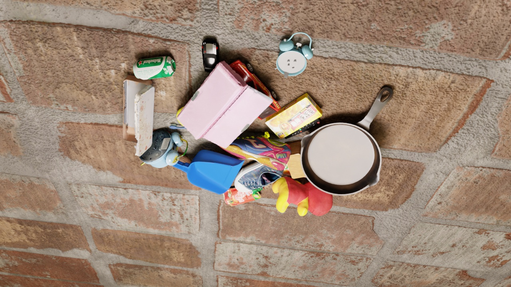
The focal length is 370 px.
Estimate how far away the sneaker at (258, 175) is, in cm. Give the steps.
Edges: (237, 190), (282, 170)
True size across the line of sight ≈ 16.1 cm
Apparent size = sqrt((282 - 237)^2 + (190 - 170)^2) = 49 px
Distance from the camera = focal length * true size / apparent size = 370 * 16.1 / 49 = 121.6 cm
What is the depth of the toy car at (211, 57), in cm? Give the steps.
Edges: (210, 38), (210, 72)
True size across the line of sight ≈ 8.6 cm
Apparent size = 72 - 38 = 34 px
Distance from the camera = focal length * true size / apparent size = 370 * 8.6 / 34 = 93.6 cm
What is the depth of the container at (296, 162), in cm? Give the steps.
Edges: (292, 141), (297, 178)
True size across the line of sight ≈ 11.8 cm
Apparent size = sqrt((297 - 292)^2 + (178 - 141)^2) = 37 px
Distance from the camera = focal length * true size / apparent size = 370 * 11.8 / 37 = 118.0 cm
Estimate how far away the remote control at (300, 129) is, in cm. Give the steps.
Edges: (285, 138), (320, 120)
True size across the line of sight ≈ 11.7 cm
Apparent size = sqrt((320 - 285)^2 + (138 - 120)^2) = 39 px
Distance from the camera = focal length * true size / apparent size = 370 * 11.7 / 39 = 111.0 cm
